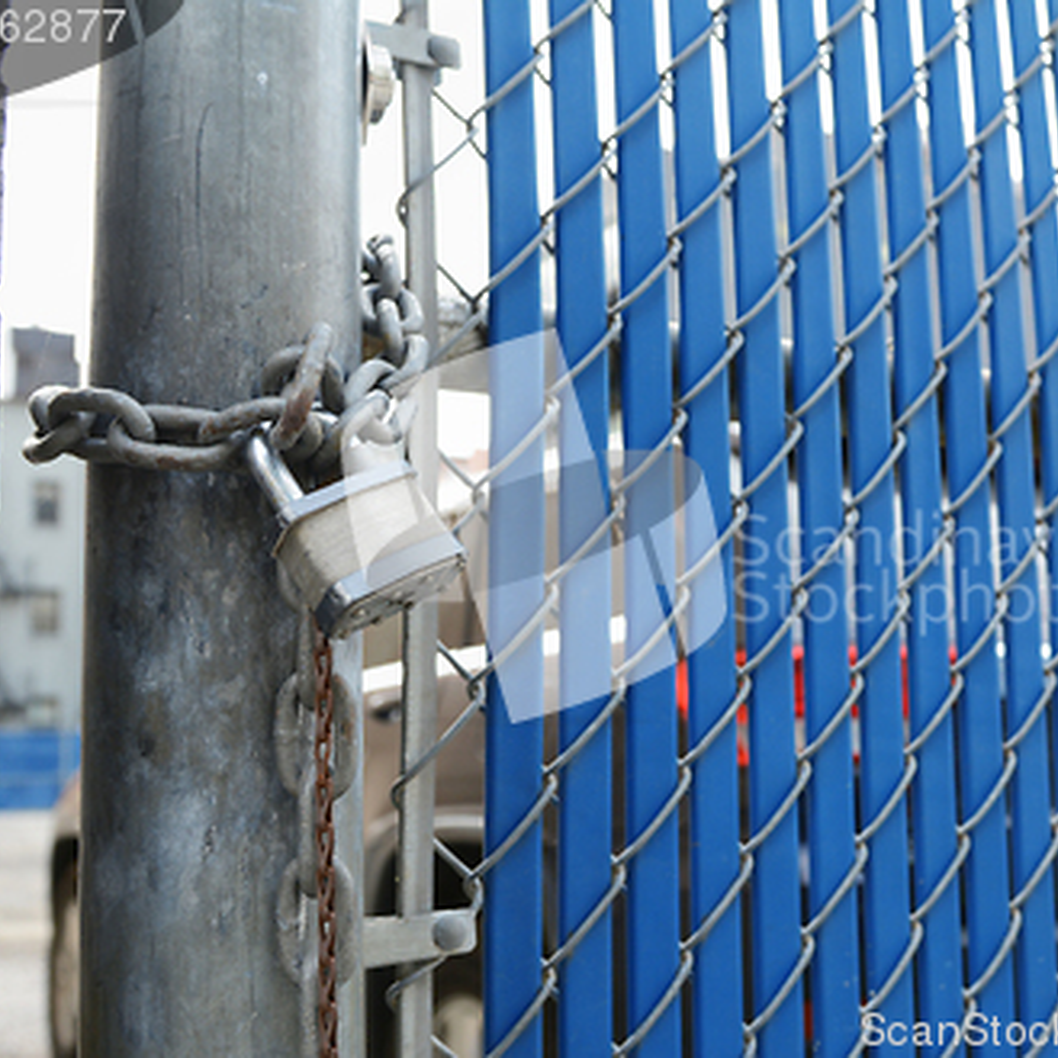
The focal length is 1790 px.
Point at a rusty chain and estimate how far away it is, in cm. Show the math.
Pixel: (326, 857)
Edge pixels: (319, 631), (329, 1056)
Size in pixels = √((329 - 319)² + (1056 - 631)²) = 425 px
Real size ≈ 15.0 cm
Distance from the camera = focal length · real size / size in pixels = 1790 · 15.0 / 425 = 63.2 cm
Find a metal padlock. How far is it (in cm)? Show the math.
Pixel: (358, 541)
Edge pixels: (249, 467), (445, 586)
Size in pixels = √((445 - 249)² + (586 - 467)²) = 229 px
Real size ≈ 7.9 cm
Distance from the camera = focal length · real size / size in pixels = 1790 · 7.9 / 229 = 61.8 cm
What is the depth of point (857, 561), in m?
0.920
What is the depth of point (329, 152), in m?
0.692
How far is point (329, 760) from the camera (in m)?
0.645
